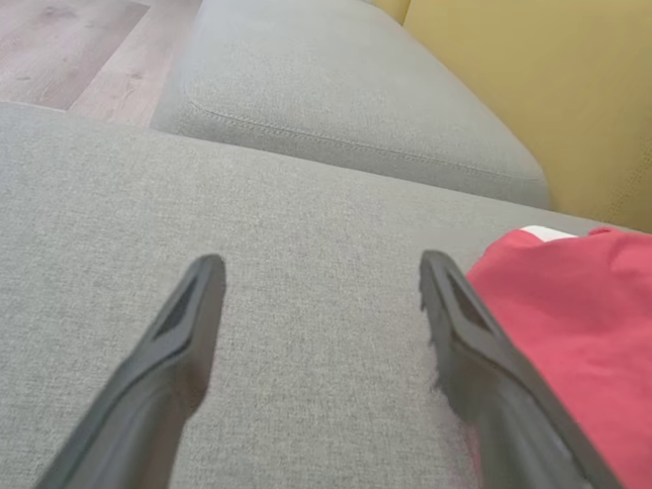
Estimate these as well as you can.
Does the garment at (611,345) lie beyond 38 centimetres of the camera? No
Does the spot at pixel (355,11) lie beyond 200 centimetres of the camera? No
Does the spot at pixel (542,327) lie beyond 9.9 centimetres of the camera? Yes
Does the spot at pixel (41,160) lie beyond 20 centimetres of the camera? Yes
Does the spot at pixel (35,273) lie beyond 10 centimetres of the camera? Yes
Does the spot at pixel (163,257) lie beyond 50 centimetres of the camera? No
